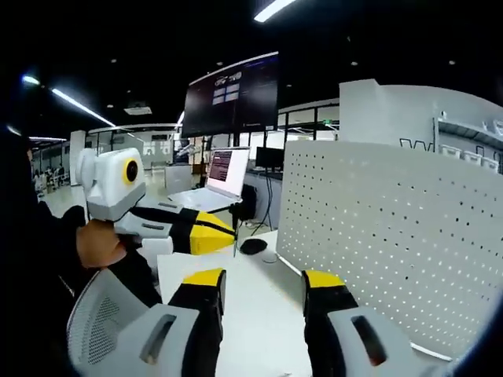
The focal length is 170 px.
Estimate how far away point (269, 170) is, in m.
2.985
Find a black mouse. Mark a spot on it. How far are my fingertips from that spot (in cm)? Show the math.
Where the fingertips would meet: at (275, 260), depth ≈ 12.8 cm
Black mouse: at (252, 247), depth ≈ 56.4 cm
Ahead = object depth - fingertip depth = 56.4 - 12.8 = 43.6 cm
Right of the fingertips ≈ -4.2 cm
Down from the fingertips ≈ 13.5 cm
Distance = √(ahead² + right² + down²) = √(43.6² + (-4.2)² + 13.5²) = 45.8 cm
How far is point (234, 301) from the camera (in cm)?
32.8
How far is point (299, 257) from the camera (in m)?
0.441
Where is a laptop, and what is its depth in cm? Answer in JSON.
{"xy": [221, 192], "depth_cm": 82.9}
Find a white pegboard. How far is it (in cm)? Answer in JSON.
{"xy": [402, 221], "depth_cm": 20.3}
